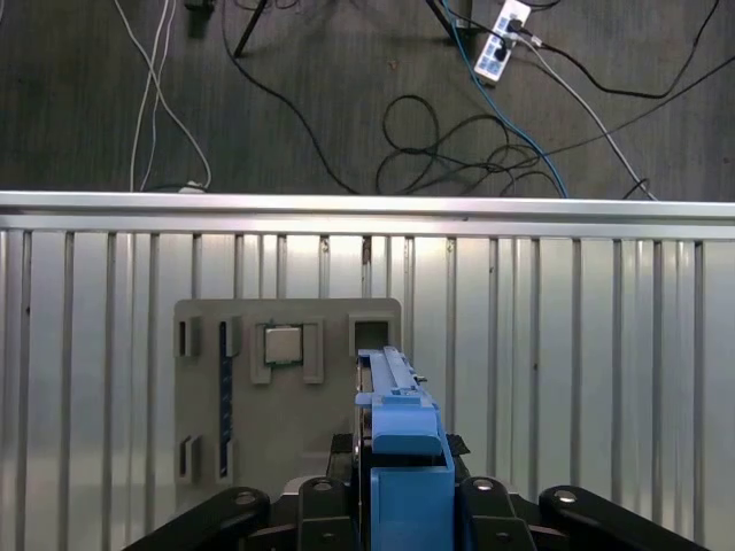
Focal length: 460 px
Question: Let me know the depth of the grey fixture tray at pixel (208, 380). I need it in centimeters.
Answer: 41.5 centimeters

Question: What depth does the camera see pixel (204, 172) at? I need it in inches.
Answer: 50.0 inches

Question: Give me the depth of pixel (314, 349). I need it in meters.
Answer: 0.410 meters

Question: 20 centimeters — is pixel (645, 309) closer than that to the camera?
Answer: no

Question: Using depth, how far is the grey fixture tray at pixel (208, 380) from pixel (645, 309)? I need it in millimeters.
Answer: 417 millimeters

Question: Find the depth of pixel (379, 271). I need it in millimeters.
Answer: 428 millimeters

